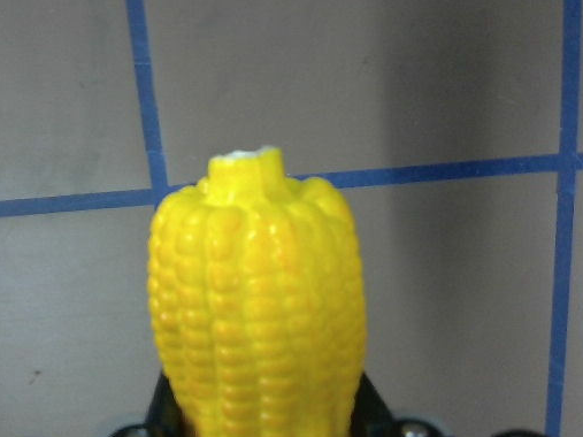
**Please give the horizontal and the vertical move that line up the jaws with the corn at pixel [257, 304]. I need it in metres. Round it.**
left by 0.00 m / up by 0.04 m

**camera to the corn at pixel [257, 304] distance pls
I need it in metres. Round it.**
roughly 0.11 m

